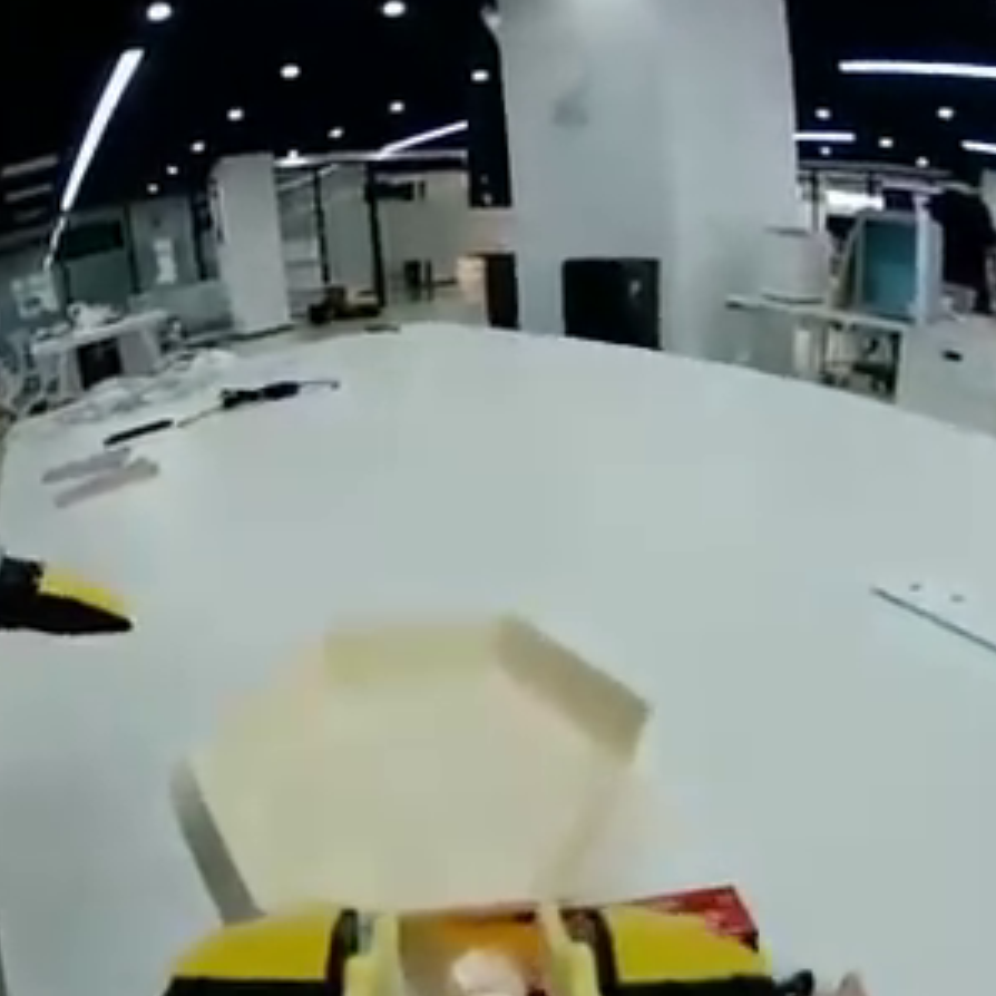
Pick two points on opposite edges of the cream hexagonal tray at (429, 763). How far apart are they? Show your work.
Real size ~ 20.8 cm
Opposite edges: (191, 779), (632, 754)
Size in pixels = sqrt((632 - 191)**2 + (779 - 754)**2) = 442 px
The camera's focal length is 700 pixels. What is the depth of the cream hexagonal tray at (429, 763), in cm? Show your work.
Depth = focal length * real size / size in pixels = 700 * 20.8 / 442 = 32.9 cm
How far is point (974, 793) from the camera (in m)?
0.28
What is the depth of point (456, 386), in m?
1.10
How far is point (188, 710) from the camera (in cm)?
39.6
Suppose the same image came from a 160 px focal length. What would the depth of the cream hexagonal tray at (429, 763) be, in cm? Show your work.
Depth = focal length * real size / size in pixels = 160 * 20.8 / 442 = 7.5 cm
